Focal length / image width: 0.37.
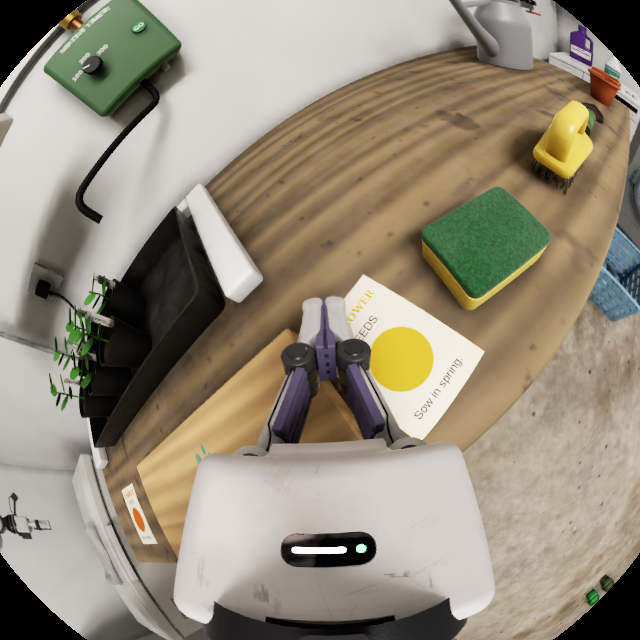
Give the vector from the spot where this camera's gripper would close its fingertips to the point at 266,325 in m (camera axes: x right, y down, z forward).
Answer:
(-0.054, 0.001, 0.086)

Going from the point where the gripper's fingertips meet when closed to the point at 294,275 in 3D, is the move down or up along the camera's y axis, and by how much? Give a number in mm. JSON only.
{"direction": "up", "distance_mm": 47}

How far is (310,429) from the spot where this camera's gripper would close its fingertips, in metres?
0.08

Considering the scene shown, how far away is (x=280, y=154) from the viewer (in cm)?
31.5

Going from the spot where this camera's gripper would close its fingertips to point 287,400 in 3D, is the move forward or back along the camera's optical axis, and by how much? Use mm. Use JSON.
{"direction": "back", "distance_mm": 54}

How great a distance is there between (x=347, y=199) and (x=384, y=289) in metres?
0.11

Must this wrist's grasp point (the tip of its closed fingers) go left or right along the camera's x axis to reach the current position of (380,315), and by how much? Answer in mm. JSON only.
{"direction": "right", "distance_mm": 44}

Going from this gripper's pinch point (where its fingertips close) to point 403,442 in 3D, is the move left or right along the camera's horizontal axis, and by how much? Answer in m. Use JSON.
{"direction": "right", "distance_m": 0.022}

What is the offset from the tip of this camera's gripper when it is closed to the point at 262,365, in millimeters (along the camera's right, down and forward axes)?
(-50, 33, 51)

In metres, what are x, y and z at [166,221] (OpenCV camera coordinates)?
(-0.264, -0.170, 0.328)

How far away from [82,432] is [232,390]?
1.15 m

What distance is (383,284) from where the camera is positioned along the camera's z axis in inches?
7.41

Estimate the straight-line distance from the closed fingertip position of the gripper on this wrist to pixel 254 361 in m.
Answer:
0.09

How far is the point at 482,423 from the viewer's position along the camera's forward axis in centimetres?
12.9

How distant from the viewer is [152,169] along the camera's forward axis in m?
0.30

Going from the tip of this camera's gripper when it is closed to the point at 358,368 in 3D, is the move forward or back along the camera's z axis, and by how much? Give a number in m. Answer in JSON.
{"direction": "back", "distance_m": 0.044}

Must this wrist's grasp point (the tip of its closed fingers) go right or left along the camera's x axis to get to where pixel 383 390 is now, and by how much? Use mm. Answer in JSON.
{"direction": "right", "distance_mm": 43}

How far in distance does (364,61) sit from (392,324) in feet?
1.99

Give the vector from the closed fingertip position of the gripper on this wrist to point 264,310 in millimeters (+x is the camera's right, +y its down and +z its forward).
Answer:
(-57, -13, 92)

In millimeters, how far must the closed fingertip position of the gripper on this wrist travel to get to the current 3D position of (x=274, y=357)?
67
